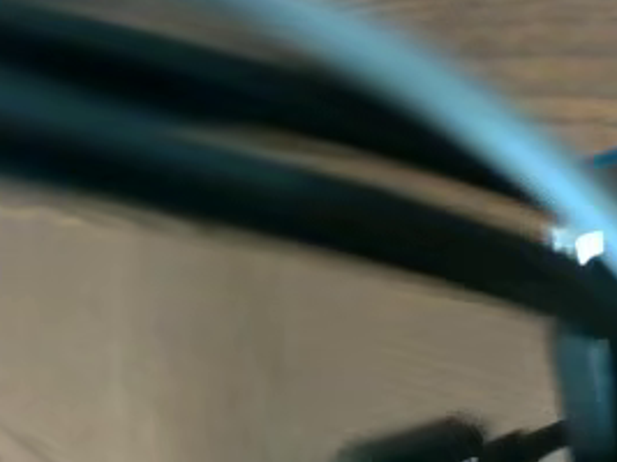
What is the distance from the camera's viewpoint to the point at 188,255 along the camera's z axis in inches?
17.54

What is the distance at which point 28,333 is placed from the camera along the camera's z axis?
2.160ft

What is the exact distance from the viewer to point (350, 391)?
327 millimetres

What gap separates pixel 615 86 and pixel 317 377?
18.8cm

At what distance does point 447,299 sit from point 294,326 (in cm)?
10.1

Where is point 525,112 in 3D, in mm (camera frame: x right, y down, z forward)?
(75, -41, 255)

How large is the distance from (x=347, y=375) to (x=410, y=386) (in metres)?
0.04

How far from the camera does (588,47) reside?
0.772ft

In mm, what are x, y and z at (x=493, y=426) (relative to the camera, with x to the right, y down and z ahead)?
(67, 70, 261)

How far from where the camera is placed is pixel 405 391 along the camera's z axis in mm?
298

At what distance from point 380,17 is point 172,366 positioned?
0.24m

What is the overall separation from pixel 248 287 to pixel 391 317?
108 millimetres

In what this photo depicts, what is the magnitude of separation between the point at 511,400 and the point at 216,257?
0.21 metres

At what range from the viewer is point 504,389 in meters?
0.26

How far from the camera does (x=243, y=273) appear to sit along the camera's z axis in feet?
1.30

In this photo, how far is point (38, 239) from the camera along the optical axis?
64.5 centimetres

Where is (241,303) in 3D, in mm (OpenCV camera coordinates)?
(-33, 38, 399)

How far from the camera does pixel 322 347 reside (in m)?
0.34
